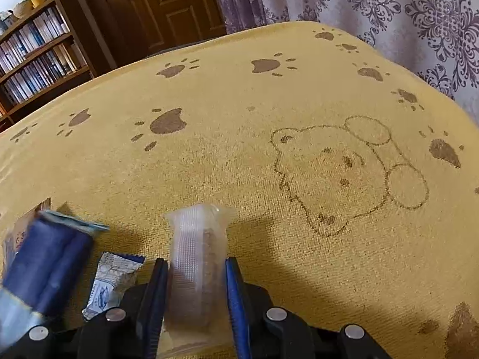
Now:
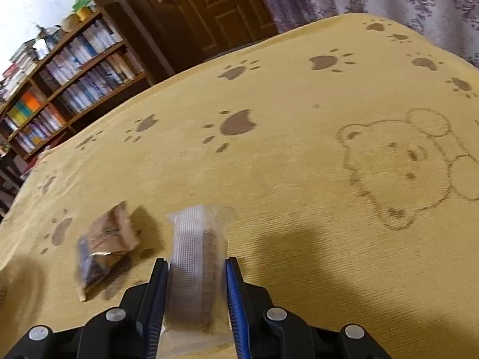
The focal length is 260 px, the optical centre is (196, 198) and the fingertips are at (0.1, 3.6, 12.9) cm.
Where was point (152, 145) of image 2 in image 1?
[83, 141]
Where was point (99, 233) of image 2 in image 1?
[23, 231]
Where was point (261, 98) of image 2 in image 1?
[196, 98]
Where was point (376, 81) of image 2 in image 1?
[317, 88]
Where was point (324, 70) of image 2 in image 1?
[264, 73]
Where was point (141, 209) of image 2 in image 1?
[66, 206]
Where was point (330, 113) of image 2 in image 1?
[264, 116]
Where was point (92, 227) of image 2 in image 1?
[18, 224]
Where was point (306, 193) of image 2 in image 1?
[232, 196]
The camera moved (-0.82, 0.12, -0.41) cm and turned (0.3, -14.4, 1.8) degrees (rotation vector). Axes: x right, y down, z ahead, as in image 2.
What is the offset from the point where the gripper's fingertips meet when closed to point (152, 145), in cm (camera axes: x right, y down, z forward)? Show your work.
Same point in image 1: (83, 141)
Lens distortion: too large to triangulate
Depth by eye ≈ 31.0 cm
Right of the camera ≈ -5.4 cm
Down from the camera ≈ -6.5 cm
Offset = (right, down, depth) - fingertips = (-5.4, -6.5, 31.0) - (0.1, 3.6, 12.9) = (-5.5, -10.1, 18.1) cm
Would closing now pinch that exact spot? no
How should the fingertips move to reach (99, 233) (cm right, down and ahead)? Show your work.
Same point in image 1: (23, 231)
Lens distortion: too large to triangulate
Depth by eye ≈ 21.2 cm
Right of the camera ≈ -8.4 cm
Down from the camera ≈ 3.0 cm
Offset = (right, down, depth) - fingertips = (-8.4, 3.0, 21.2) - (0.1, 3.6, 12.9) = (-8.5, -0.6, 8.3) cm
Would closing now pinch that exact spot? no
